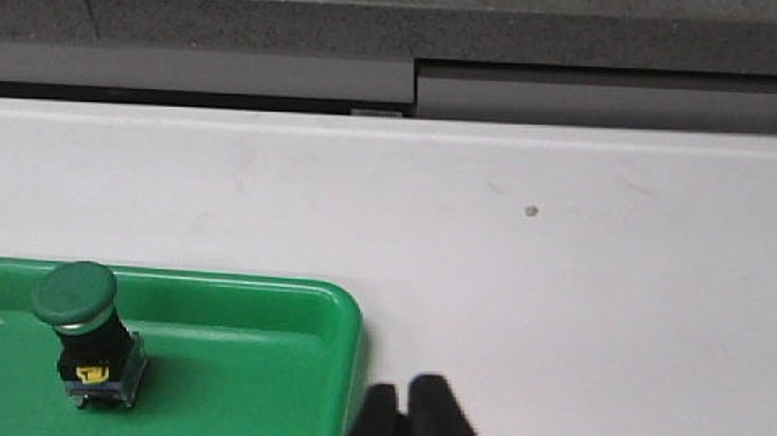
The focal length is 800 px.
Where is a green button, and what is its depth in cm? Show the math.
Position in the image: (73, 294)
Opposite edges: (33, 293), (114, 293)
Apparent span = 114 − 33 = 81 px
Real span ≈ 3.7 cm
Distance from the camera = focal length × real span ÷ apparent span = 800 × 3.7 ÷ 81 = 36.5 cm
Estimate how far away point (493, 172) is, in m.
0.56
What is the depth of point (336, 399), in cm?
39.8
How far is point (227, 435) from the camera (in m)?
0.41
